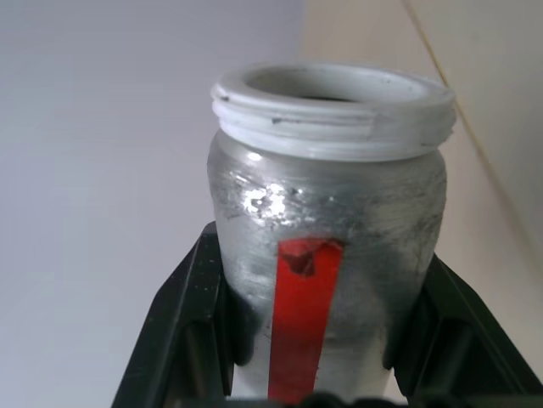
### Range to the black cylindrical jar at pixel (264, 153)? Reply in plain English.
There isn't a black cylindrical jar in this view.

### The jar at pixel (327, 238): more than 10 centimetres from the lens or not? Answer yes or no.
no

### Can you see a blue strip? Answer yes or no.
no

